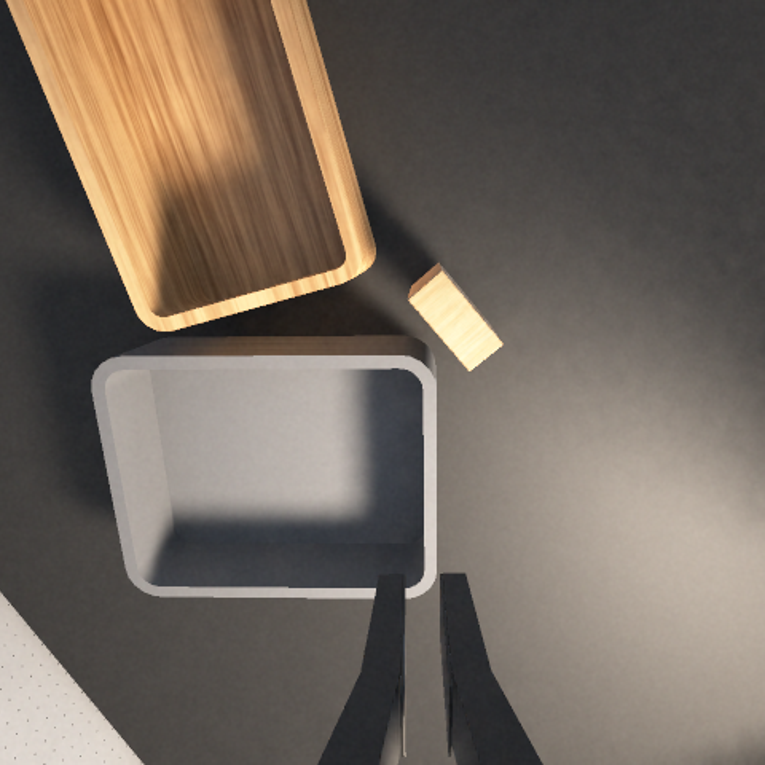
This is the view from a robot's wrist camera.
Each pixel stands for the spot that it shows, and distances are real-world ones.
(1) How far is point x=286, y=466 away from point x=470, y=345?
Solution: 19.6 cm.
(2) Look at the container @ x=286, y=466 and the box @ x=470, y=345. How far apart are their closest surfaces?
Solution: 2.1 cm.
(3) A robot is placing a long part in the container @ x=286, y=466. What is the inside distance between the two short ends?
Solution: 21.1 cm.
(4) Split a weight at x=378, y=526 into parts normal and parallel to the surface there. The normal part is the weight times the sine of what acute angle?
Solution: 90°.
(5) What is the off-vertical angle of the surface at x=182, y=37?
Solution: 90°.
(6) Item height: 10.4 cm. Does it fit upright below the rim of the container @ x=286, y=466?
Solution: No.
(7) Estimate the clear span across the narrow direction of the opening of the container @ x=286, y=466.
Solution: 16.6 cm.
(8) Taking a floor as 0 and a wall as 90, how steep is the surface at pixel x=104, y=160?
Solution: 90°.
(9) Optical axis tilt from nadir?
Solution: 17°.
